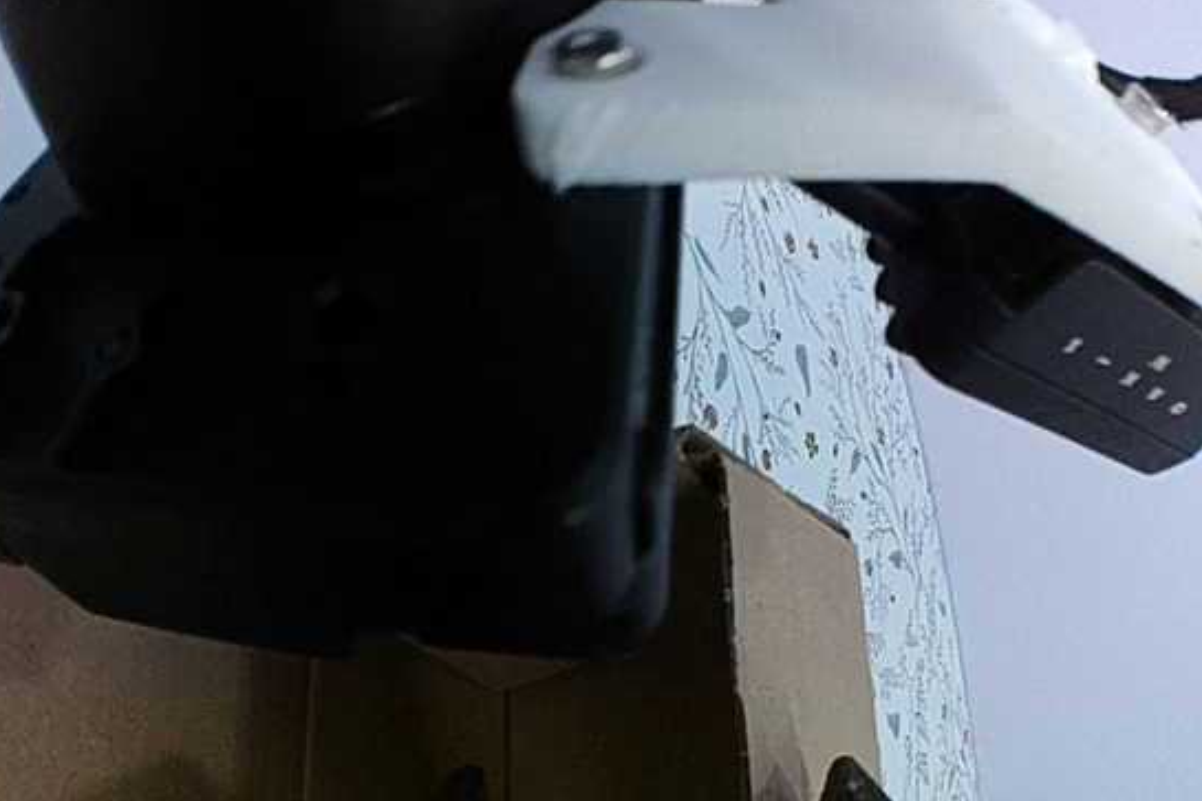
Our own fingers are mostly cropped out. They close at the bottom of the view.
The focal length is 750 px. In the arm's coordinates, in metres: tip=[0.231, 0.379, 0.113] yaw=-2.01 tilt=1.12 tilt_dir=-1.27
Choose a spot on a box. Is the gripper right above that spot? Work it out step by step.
Box: at (148, 784)
Where the gripper would land: (653, 797)
Error right in the image ≈ -0.034 m
Error up in the image ≈ -0.014 m
Image right, in the arm's axes = (cos(yaw), sin(yaw)) = (cos(-2.01), sin(-2.01)) = (-0.425, -0.905)
Image up, in the arm's axes = (-sin(yaw), cos(yaw)) = (0.905, -0.425)
Move = error right · image right + error up · image up = -0.034 · (-0.425, -0.905) + (-0.014) · (0.905, -0.425) = (0.002, 0.037) m
New position = tip + move = (0.231, 0.379) + (0.002, 0.037) = (0.233, 0.416) m
Distance to move = √(0.002² + 0.037²) = 0.037 m
Lined up (within 0.02 m)? 0.037 ≥ 0.02, so no
